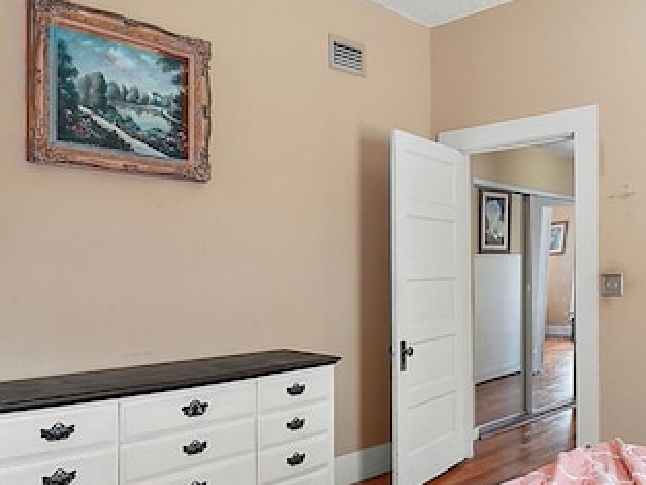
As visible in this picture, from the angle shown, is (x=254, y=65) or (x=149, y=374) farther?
(x=254, y=65)

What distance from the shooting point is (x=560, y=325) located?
378 inches

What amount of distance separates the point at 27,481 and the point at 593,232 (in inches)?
110

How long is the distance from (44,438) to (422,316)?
207 centimetres

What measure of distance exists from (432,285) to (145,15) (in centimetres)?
207

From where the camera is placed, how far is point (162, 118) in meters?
2.95

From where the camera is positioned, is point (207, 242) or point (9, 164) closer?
point (9, 164)

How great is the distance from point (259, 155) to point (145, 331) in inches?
41.9

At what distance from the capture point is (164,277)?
2.95 m

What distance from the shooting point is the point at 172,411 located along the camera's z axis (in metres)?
2.47

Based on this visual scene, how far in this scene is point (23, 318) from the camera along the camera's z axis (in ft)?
8.44

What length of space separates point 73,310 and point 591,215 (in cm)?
259

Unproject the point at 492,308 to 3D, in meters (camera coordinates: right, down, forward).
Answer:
(1.86, 0.72, 6.47)

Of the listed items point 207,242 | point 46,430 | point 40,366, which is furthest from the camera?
point 207,242

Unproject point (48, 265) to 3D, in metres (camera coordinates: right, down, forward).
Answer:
(-1.09, 0.10, 2.64)

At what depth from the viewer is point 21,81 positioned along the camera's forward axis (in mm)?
2616

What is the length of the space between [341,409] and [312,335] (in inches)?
20.2

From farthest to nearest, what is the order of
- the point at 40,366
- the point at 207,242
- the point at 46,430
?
the point at 207,242 → the point at 40,366 → the point at 46,430

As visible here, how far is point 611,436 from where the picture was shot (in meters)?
3.07

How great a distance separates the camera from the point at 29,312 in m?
2.59

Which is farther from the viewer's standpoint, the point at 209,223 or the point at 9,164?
the point at 209,223

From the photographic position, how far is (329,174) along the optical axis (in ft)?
11.9

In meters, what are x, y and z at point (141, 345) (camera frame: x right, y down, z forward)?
(-0.80, 0.47, 2.86)
